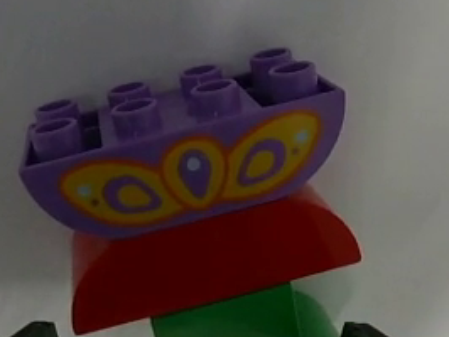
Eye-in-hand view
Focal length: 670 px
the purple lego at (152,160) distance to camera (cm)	12
